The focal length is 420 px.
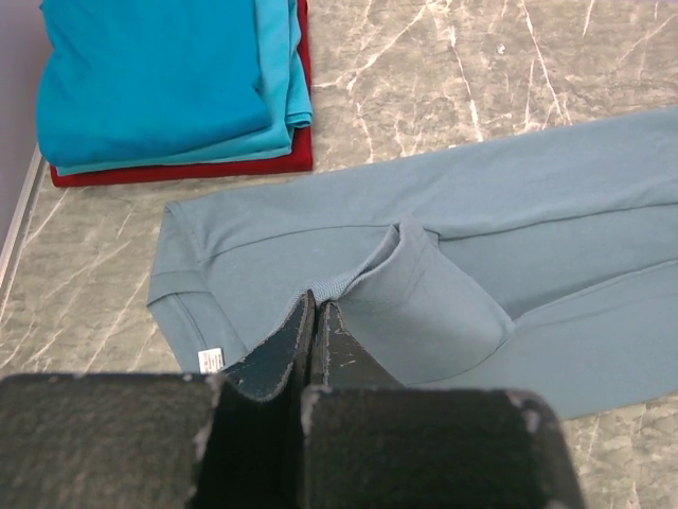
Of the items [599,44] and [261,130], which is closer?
[261,130]

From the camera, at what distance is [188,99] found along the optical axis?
37.2 centimetres

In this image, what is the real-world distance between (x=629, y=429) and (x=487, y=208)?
0.236 meters

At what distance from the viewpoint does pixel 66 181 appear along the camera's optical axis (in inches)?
16.65

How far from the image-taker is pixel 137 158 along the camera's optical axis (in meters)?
0.381

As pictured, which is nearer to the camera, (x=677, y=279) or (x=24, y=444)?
(x=24, y=444)

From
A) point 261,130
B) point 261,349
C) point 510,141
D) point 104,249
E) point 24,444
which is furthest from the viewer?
point 510,141

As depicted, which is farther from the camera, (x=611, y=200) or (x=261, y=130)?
(x=611, y=200)

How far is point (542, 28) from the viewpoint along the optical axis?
50.8 cm

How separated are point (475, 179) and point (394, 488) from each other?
441 mm

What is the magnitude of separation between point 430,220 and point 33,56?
49.7 cm

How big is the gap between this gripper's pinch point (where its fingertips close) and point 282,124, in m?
0.278

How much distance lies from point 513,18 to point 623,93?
16.0 cm

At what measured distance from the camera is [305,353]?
0.095 m

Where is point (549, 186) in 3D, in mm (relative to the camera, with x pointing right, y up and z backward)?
(223, 75, -433)

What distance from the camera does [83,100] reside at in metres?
0.368

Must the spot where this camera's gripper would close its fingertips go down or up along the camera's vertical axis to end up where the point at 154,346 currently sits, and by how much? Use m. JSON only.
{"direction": "down", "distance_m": 0.065}

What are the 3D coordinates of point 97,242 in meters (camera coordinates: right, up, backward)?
(-0.241, 0.015, -0.414)

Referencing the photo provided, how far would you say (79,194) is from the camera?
431mm

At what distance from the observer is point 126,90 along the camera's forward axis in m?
0.371

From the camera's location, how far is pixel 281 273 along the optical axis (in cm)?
40.2

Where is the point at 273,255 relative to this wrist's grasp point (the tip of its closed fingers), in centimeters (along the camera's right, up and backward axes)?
(-5.6, 2.0, -25.7)

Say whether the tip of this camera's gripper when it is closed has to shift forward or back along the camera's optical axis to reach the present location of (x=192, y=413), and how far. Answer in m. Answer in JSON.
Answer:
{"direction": "back", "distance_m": 0.116}

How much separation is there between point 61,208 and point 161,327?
17.3cm

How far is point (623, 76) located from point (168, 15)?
0.511 metres

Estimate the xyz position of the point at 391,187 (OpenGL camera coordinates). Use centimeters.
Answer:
(5.6, 7.3, -43.1)

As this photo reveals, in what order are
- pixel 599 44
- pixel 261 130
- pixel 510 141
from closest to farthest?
pixel 261 130, pixel 510 141, pixel 599 44
